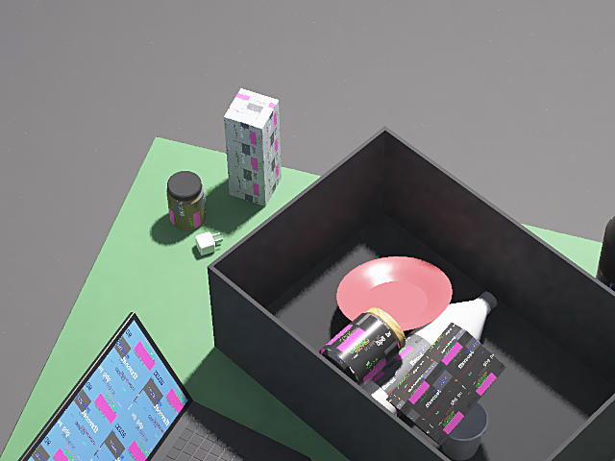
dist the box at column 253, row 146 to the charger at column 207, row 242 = 0.18m
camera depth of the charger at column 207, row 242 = 3.01m
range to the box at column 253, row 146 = 2.98m
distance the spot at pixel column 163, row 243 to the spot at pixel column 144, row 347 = 0.34m
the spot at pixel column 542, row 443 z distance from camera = 2.79m
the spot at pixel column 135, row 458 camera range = 2.75m
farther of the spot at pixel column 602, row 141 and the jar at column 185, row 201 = the spot at pixel column 602, row 141
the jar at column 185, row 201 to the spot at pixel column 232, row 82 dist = 1.14m
